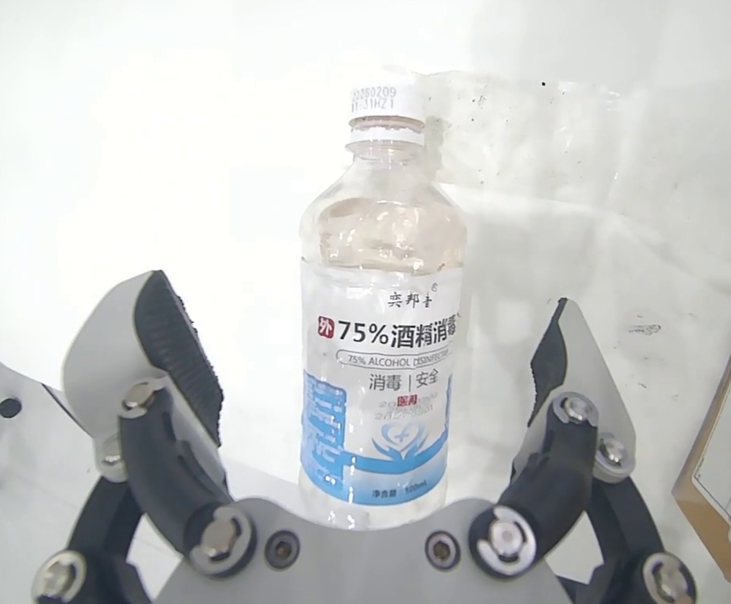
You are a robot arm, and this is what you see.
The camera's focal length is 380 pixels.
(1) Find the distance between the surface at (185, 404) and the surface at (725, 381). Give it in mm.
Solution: 210 millimeters
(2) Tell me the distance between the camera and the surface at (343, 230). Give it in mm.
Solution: 125 millimeters
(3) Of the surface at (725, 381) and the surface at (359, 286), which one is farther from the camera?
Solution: the surface at (725, 381)
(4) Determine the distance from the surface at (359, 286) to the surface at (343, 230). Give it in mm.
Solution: 19 millimeters
